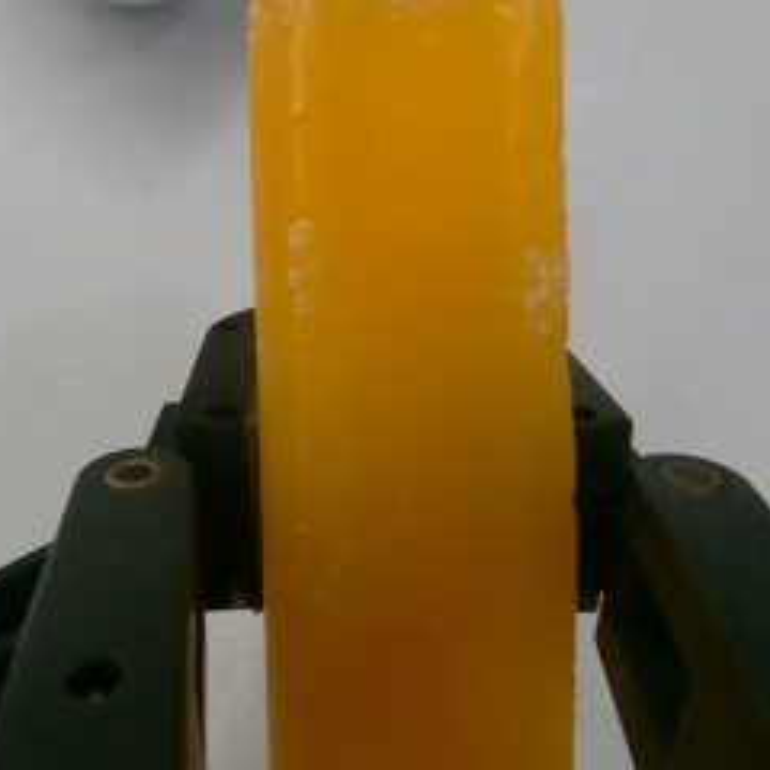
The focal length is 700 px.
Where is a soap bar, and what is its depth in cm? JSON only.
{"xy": [418, 524], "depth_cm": 7.3}
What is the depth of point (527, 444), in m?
0.073
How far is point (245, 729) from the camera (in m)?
0.184
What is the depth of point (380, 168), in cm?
7.2
